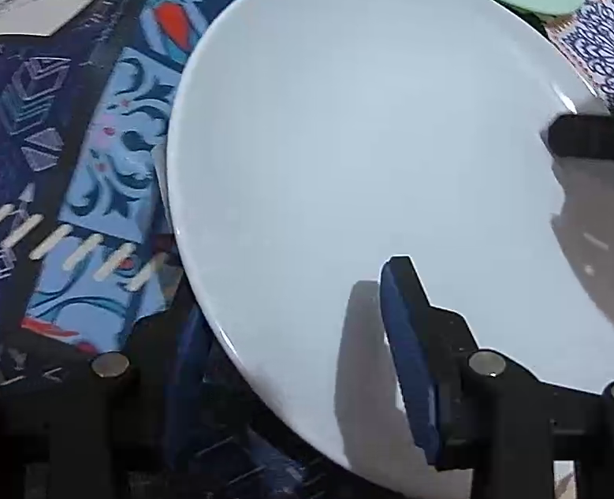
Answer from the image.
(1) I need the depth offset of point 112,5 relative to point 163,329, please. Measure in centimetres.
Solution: Estimated 5.4 cm.
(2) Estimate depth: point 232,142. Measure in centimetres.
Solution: I'd say 12.4 cm.
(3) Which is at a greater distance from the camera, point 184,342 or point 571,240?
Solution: That would be point 571,240.
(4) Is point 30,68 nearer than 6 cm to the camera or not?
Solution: nope
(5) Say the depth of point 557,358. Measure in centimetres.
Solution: It's roughly 14.4 cm from the lens.
